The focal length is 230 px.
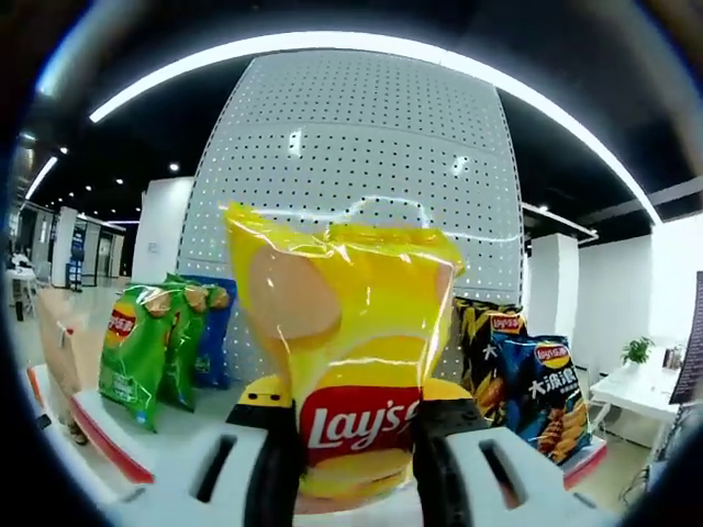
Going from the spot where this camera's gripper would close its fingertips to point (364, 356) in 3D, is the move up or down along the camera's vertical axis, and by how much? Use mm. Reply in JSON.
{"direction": "up", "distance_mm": 27}

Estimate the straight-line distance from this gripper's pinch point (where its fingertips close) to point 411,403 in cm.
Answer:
6.3

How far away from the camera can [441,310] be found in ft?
0.250

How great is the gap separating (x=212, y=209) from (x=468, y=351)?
0.509m

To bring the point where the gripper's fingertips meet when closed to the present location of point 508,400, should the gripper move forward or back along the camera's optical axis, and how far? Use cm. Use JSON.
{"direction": "forward", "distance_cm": 7.4}

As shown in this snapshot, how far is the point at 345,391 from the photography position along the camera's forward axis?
6.3 centimetres

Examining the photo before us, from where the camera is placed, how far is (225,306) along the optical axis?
33.2 centimetres

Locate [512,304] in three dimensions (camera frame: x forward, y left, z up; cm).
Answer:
(37.9, -29.1, -7.9)

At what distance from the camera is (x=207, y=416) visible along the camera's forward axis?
0.197 m

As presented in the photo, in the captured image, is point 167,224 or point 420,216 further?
point 167,224

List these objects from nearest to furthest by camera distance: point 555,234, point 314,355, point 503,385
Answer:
point 314,355 < point 503,385 < point 555,234

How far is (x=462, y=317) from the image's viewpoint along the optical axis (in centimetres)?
32.9

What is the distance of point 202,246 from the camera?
0.363 meters

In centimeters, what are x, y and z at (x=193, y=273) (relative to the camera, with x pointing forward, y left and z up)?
(35.5, 32.1, -1.9)

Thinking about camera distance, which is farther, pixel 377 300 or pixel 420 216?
pixel 420 216

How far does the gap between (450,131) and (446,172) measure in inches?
4.43

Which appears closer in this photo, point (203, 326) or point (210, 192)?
point (203, 326)

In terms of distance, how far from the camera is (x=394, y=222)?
389 millimetres

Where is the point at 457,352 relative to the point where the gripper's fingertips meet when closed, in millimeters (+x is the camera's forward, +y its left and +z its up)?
(246, -161, -106)

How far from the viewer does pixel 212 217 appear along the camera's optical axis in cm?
37.0

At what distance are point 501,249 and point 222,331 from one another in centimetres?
53.4

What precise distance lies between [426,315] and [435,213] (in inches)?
13.98

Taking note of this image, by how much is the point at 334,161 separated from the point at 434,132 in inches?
8.60

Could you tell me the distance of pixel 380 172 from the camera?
39.5 centimetres

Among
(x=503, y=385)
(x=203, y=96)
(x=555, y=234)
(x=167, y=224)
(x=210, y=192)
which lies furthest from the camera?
(x=555, y=234)

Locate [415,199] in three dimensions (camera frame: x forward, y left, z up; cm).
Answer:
(39.4, -9.4, 11.5)

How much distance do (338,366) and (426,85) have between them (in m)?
0.614
